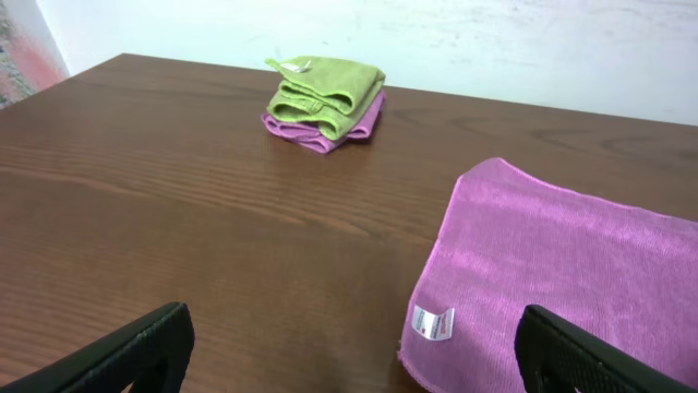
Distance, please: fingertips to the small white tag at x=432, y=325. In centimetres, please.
~18.8 centimetres
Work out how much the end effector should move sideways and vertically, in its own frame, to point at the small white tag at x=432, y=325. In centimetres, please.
6.1 centimetres to the right, then 12.9 centimetres down
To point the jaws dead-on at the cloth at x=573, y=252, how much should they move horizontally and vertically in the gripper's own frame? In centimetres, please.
20.6 centimetres to the right, then 11.7 centimetres down
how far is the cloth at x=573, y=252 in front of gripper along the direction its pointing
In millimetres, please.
~200 millimetres
